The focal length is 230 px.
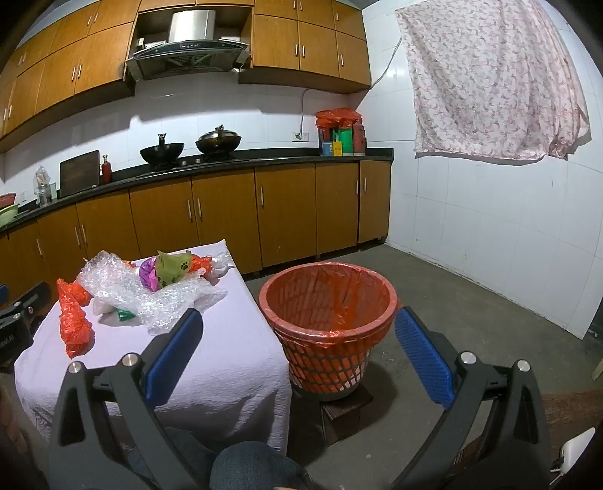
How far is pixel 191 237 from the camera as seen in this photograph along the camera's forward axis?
123.8 centimetres

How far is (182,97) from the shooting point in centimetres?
136.5

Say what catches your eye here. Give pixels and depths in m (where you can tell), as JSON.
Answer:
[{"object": "orange bag", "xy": [74, 320]}, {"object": "floral cloth", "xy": [490, 79]}, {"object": "small dark block", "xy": [347, 411], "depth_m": 0.440}, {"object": "orange-lined bin", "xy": [328, 317], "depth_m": 0.605}]

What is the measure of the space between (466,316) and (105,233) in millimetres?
2050

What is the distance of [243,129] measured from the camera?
167.7 cm

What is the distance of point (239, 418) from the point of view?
25.9cm

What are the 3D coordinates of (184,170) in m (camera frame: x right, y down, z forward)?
(-0.625, -0.411, 1.099)

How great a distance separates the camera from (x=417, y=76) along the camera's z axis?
47.76 inches

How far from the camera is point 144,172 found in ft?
4.612

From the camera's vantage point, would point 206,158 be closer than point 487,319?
No

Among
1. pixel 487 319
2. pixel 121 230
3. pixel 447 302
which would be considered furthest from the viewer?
pixel 447 302

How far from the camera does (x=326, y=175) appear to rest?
4.977ft

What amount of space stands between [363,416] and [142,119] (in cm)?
219.6

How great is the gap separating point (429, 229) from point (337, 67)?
1.500 meters

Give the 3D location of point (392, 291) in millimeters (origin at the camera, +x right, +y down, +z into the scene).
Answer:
(188, 93, 440)

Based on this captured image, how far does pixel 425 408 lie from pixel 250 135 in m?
2.045

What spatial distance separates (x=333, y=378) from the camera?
406mm

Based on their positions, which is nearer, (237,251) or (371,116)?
(237,251)
